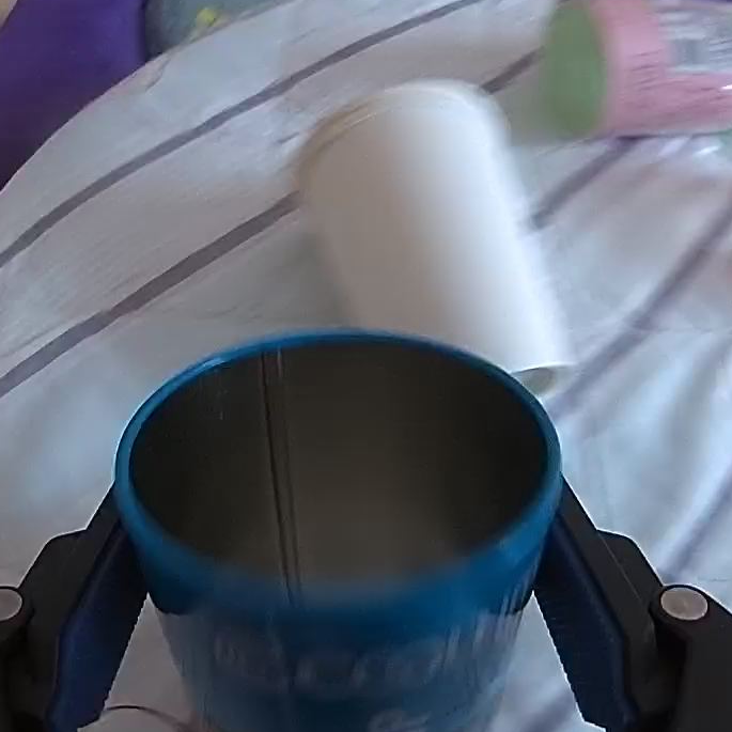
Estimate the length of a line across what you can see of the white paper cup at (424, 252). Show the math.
Physical size ≈ 6.2 cm
Edge pixels: (335, 279), (528, 222)
Size in pixels = √((528 − 335)² + (279 − 222)²) = 201 px
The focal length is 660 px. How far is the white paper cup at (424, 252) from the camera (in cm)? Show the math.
Distance from the camera = focal length × physical size / size in pixels = 660 × 6.2 / 201 = 20.4 cm
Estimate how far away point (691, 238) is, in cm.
25.5
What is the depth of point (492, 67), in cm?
31.3
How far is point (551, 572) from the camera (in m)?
0.094
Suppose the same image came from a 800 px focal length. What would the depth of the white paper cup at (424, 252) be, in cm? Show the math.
Distance from the camera = focal length × physical size / size in pixels = 800 × 6.2 / 201 = 24.7 cm
